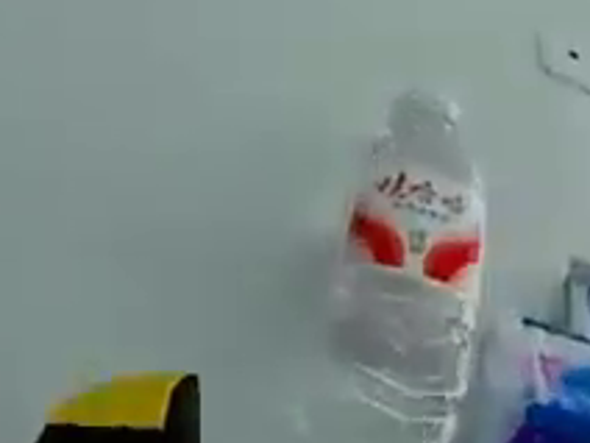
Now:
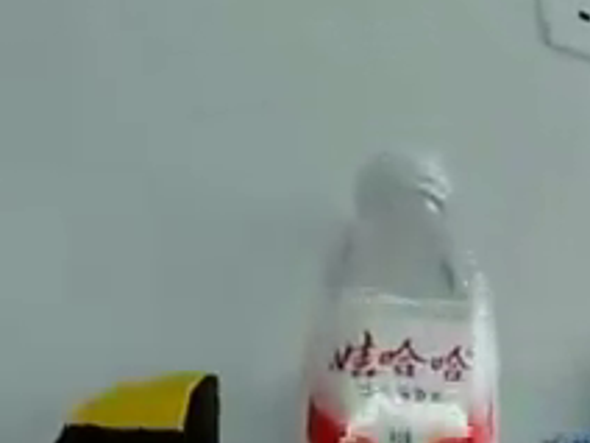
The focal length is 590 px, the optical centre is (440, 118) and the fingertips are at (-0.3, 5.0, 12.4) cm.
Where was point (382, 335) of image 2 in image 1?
[412, 175]
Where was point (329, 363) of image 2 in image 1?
[372, 186]
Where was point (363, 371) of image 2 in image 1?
[396, 194]
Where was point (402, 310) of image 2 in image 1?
[424, 168]
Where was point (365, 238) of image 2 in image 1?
[395, 144]
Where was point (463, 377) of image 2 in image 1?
[463, 213]
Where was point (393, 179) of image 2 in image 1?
[420, 107]
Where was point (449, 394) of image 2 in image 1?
[453, 219]
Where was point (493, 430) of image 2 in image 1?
[480, 259]
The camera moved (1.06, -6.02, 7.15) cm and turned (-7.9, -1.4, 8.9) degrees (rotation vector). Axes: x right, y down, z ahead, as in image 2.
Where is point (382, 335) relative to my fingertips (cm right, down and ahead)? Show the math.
Same point in image 1: (412, 175)
Lens distortion: small
Corrected for the turn = (412, 175) rotated by (7.9, 1.4, -8.9) degrees = (429, 96)
Shift in y = 96 − 335 = -239 px
Pixels from centre = 96 − 118 = -22 px
Depth = (focal length × move down − pixels from centre × move ahead) / shift = (590 × (-6.02) − (-22) × 7.15) / (-239) = (-3551.8 − (-157.3)) / (-239) = -3394.5 / (-239) = 14.2 cm
Right of the camera ≈ -1.5 cm
Down from the camera ≈ 5.5 cm
Offset = (right, down, depth) − fingertips = (-1.5, 5.5, 14.2) − (-0.3, 5.0, 12.4) = (-1.2, 0.5, 1.8) cm
Is that point where the fingertips would close? no
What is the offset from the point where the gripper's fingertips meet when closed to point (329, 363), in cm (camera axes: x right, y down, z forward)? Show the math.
Same point in image 1: (372, 186)
Lens distortion: large, but it has little effect on this depth
Corrected for the turn = (372, 186) rotated by (7.9, 1.4, -8.9) degrees = (392, 113)
Shift in y = 113 − 363 = -250 px
Pixels from centre = 113 − 118 = -5 px
Depth = (focal length × move down − pixels from centre × move ahead) / shift = (590 × (-6.02) − (-5) × 7.15) / (-250) = (-3551.8 − (-35.75)) / (-250) = -3516.05 / (-250) = 14.1 cm
Right of the camera ≈ -2.8 cm
Down from the camera ≈ 6.3 cm
Offset = (right, down, depth) − fingertips = (-2.8, 6.3, 14.1) − (-0.3, 5.0, 12.4) = (-2.5, 1.3, 1.7) cm
Is that point where the fingertips would close? no
